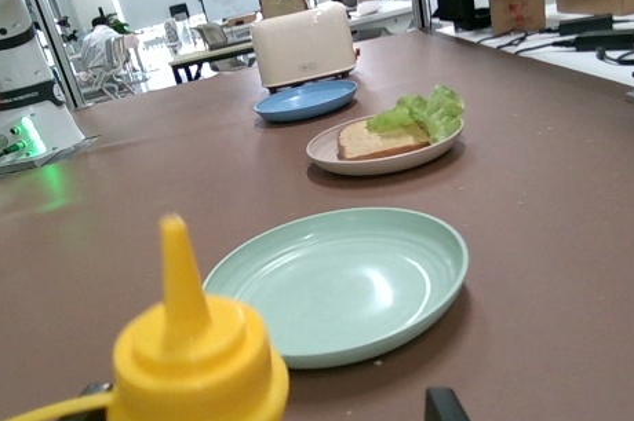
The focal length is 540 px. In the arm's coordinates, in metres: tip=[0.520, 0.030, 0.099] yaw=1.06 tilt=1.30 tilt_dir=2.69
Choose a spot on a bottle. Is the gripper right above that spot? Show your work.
Bottle: pixel (197, 407)
Where the gripper would land: below the picture
Gap right in the picture ≈ -0.010 m
Gap up in the picture ≈ -0.032 m (measured in the arm's xy plane; from this camera angle, the point appears above the landing spot)
Picture right, in the arm's axes = (cos(yaw), sin(yaw)) = (cos(1.06), sin(1.06)) = (0.489, 0.872)
Picture up, in the arm's axes = (-sin(yaw), cos(yaw)) = (-0.872, 0.489)
Move = gap right · picture right + gap up · picture up = -0.010 · (0.489, 0.872) + (-0.032) · (-0.872, 0.489) = (0.023, -0.024) m
Goal = tip + move = (0.520, 0.030) + (0.023, -0.024) = (0.543, 0.006) m
Distance to move = √(0.023² + (-0.024)²) = 0.033 m
Lined up (within 0.02 m)? 0.033 ≥ 0.02, so no
